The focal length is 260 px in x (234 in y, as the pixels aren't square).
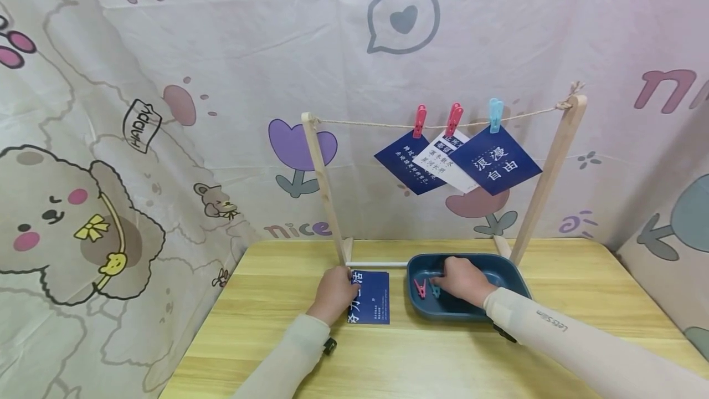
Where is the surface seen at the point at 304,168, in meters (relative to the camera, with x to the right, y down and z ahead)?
(-0.129, -0.076, 0.584)

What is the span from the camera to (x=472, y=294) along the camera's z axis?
1.598 ft

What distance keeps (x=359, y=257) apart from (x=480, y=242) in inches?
13.31

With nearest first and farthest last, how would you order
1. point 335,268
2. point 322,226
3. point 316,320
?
point 316,320 → point 335,268 → point 322,226

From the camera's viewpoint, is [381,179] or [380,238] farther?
[380,238]

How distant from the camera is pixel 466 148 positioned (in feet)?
1.435

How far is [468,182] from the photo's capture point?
49.1 centimetres

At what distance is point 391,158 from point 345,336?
16.74 inches

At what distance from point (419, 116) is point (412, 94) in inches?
2.58

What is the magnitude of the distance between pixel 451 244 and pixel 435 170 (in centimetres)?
33.1

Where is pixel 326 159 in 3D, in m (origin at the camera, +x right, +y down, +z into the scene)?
(-0.076, -0.094, 0.556)

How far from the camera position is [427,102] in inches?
17.68

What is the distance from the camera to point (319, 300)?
1.711 ft

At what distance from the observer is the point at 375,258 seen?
71.1cm

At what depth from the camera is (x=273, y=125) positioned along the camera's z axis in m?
0.513

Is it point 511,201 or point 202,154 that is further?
point 511,201

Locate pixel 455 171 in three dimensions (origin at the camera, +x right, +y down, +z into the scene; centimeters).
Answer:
(17.4, -5.6, 47.4)

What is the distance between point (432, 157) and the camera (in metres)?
0.458

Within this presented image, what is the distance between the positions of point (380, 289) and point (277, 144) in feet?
1.470

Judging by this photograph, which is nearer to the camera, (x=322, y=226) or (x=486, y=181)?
(x=486, y=181)

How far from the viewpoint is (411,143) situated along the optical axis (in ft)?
1.453

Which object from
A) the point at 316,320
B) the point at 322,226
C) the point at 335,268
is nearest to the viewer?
the point at 316,320

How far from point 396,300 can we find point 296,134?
476 millimetres
